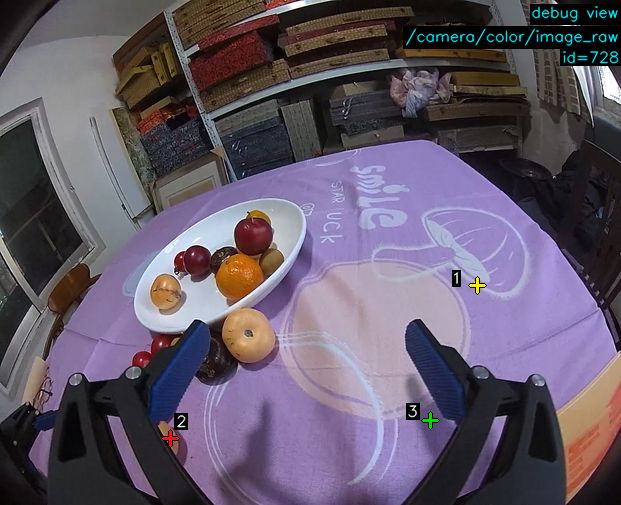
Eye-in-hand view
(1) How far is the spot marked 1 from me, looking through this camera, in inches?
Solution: 6.9 in
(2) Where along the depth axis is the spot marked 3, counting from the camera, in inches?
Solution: 4.3 in
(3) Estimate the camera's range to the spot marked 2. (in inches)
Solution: 4.7 in
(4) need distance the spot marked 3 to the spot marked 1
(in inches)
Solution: 5.0 in
